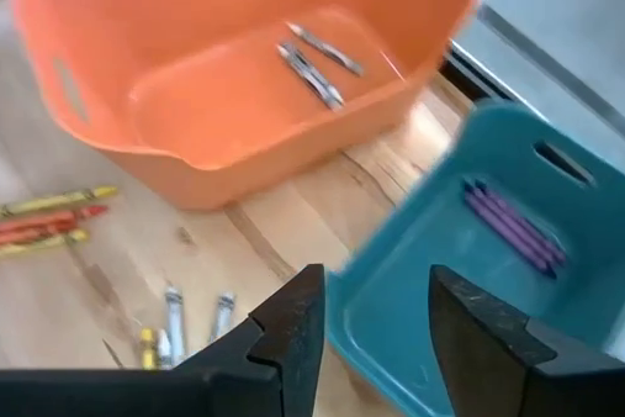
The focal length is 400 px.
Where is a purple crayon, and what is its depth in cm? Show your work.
Pixel: (478, 205)
Endpoints: (465, 193), (554, 278)
Size in pixels = √((554 − 465)² + (278 − 193)²) = 123 px
Physical size ≈ 9.3 cm
Distance from the camera = focal length × physical size / size in pixels = 400 × 9.3 / 123 = 30.2 cm
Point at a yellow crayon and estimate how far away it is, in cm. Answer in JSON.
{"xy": [79, 196], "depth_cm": 31.0}
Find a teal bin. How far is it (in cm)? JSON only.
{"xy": [577, 198], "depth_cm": 28.7}
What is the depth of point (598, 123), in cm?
143.9
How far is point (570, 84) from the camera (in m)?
1.511
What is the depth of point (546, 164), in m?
0.286
